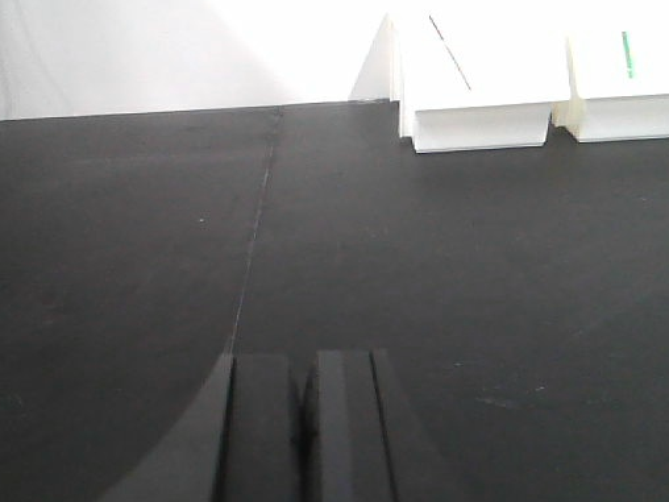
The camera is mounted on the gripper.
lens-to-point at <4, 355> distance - 404 mm
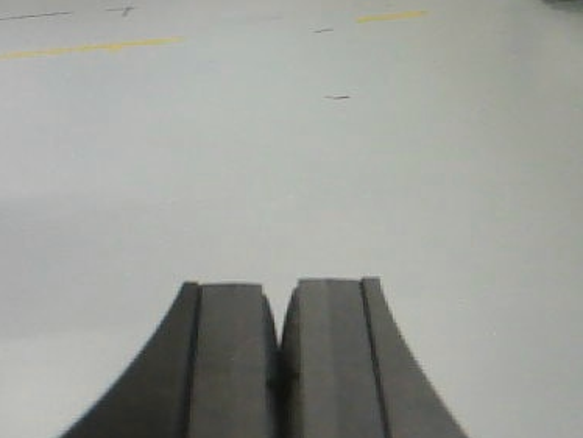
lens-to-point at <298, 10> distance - 3002 mm
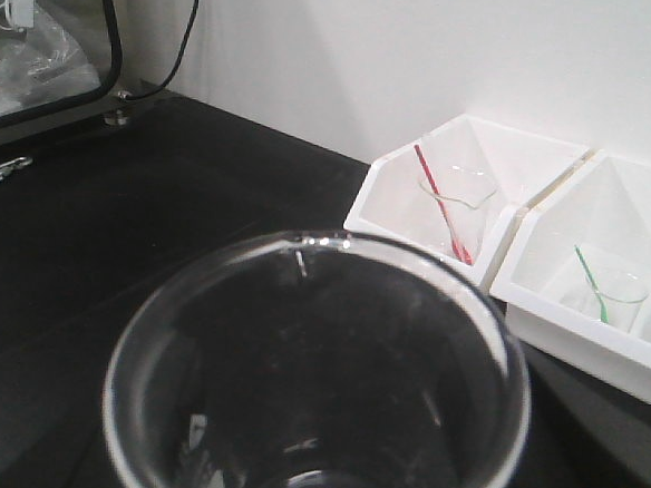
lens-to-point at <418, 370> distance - 110 mm
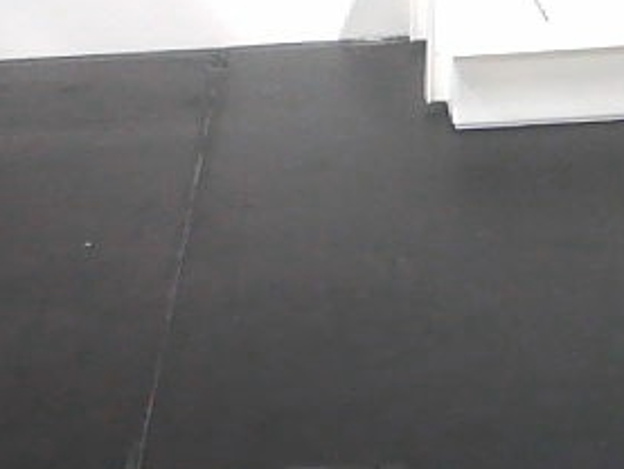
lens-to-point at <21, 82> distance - 800 mm
